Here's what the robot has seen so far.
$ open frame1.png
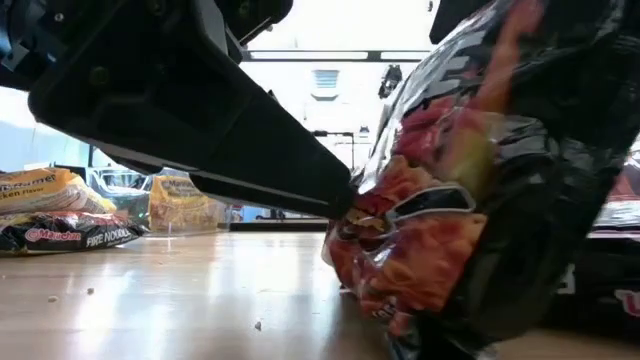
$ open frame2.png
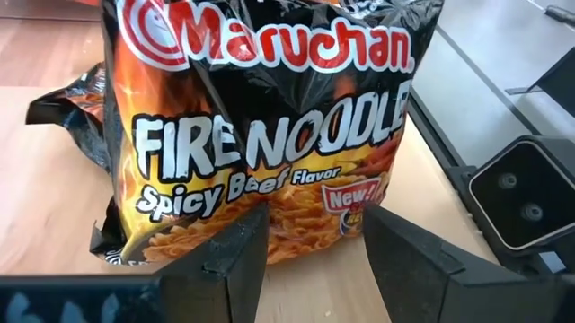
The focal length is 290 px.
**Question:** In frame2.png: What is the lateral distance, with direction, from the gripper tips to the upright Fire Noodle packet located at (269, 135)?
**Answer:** left by 0.6 inches

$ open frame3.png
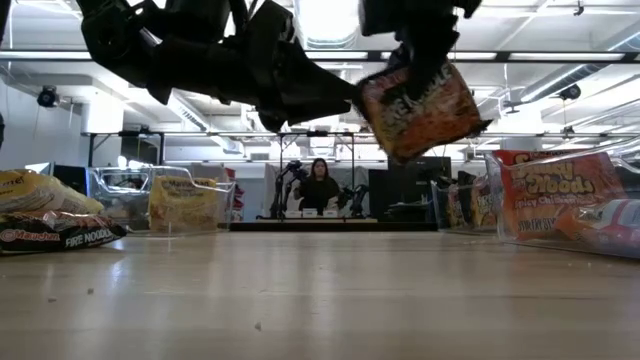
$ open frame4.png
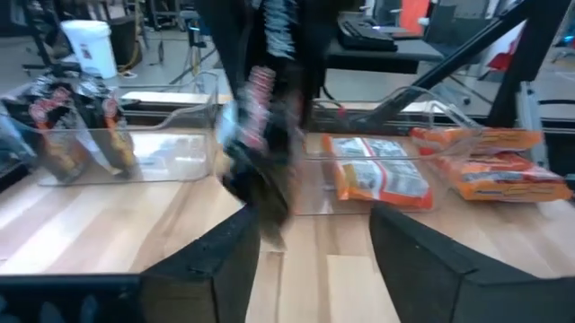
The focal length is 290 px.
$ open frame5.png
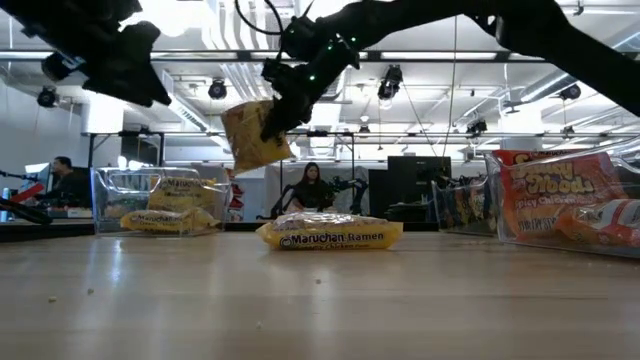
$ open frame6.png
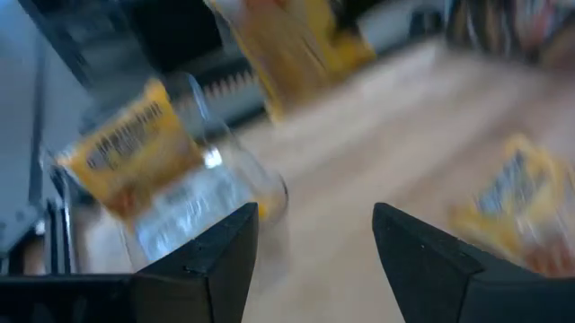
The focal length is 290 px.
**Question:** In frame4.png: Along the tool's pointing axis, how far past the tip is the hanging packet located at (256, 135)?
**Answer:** about 1.3 inches

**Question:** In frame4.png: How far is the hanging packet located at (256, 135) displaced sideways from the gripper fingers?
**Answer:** left by 1.0 inches

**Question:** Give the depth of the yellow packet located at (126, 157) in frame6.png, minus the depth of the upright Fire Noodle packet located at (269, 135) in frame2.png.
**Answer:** 8.8 inches

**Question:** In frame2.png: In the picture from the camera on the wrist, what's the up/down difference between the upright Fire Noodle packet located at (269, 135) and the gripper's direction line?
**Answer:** up by 1.3 inches

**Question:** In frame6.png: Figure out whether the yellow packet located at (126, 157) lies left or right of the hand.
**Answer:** left

